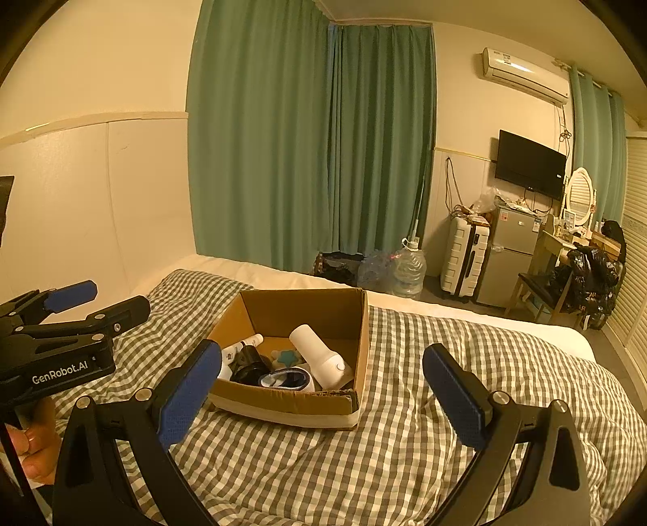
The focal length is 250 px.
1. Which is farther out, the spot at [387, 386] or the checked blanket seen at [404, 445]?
the spot at [387, 386]
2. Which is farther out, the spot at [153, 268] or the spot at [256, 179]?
the spot at [256, 179]
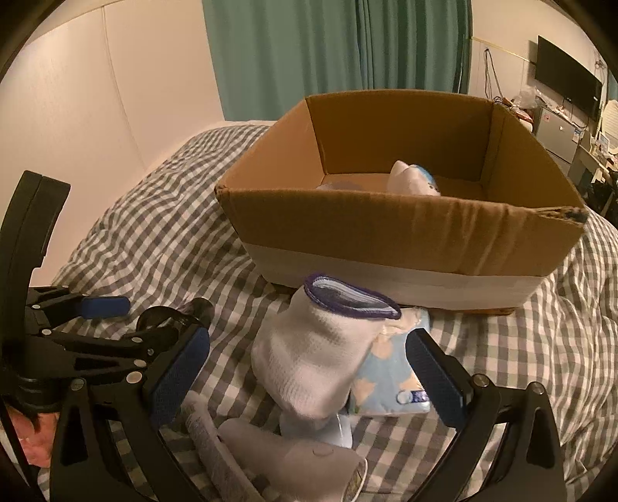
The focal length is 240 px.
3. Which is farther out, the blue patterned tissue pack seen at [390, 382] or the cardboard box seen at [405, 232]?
the blue patterned tissue pack
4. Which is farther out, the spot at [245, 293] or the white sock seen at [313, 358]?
the spot at [245, 293]
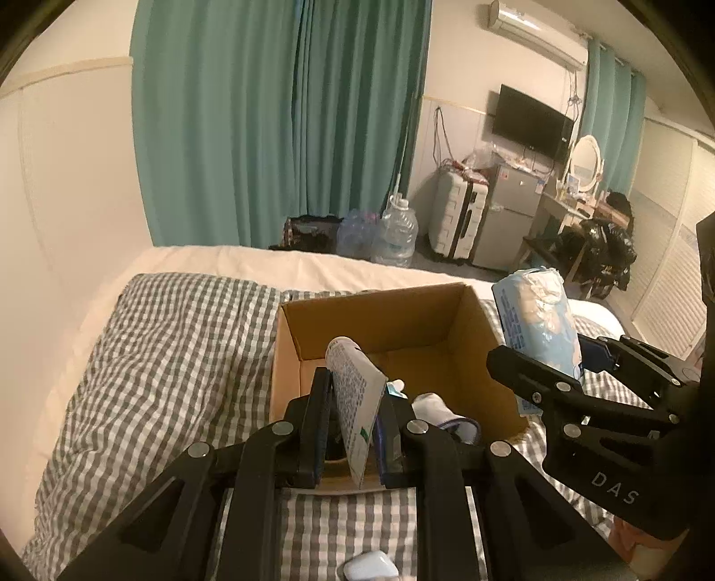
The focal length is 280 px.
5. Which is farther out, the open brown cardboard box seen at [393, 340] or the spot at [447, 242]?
the spot at [447, 242]
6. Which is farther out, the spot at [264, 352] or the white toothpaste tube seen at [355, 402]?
the spot at [264, 352]
